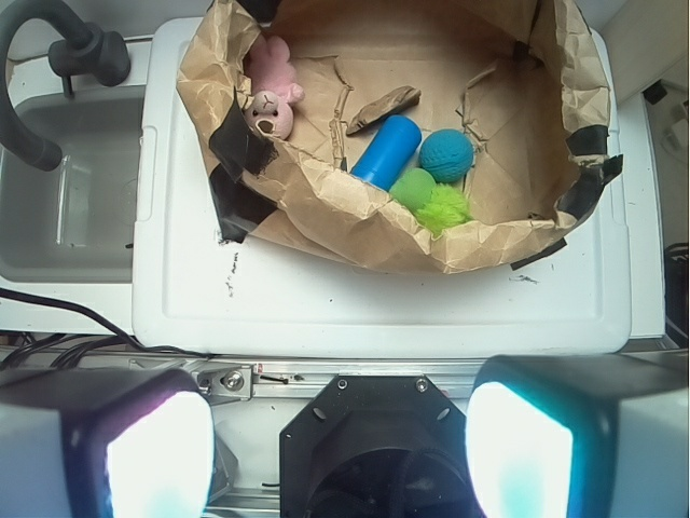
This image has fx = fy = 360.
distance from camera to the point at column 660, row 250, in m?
0.281 metres.
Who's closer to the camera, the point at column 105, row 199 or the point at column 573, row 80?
The point at column 573, row 80.
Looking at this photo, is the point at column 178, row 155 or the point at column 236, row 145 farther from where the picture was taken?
The point at column 178, row 155.
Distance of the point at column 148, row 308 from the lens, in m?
0.291 metres.
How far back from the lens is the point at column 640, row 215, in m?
0.285 metres.
